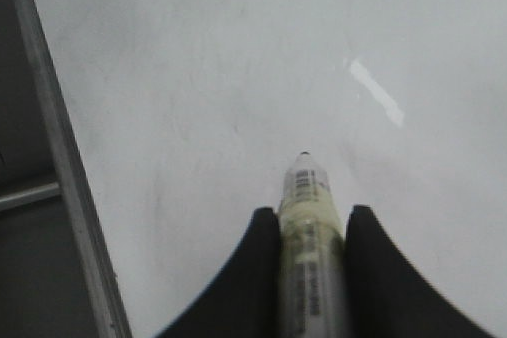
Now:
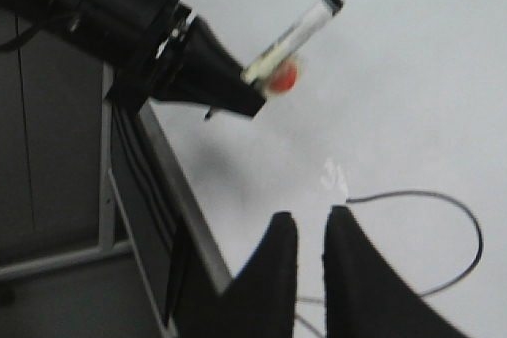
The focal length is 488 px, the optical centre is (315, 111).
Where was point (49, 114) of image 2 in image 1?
out of view
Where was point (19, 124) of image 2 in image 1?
out of view
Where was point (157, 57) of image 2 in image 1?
moved
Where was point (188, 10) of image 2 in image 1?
moved
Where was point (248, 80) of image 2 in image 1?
moved
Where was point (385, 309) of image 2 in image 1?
on the gripper
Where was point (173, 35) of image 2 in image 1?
moved
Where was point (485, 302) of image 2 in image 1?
out of view
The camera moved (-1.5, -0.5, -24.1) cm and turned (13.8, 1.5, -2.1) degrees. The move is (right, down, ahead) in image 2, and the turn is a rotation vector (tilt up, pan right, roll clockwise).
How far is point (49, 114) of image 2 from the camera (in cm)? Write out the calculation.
In image 1: out of view, so can't triangulate
Depth ≈ 105.0 cm
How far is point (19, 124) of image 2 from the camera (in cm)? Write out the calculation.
In image 1: out of view, so can't triangulate
Depth ≈ 103.9 cm
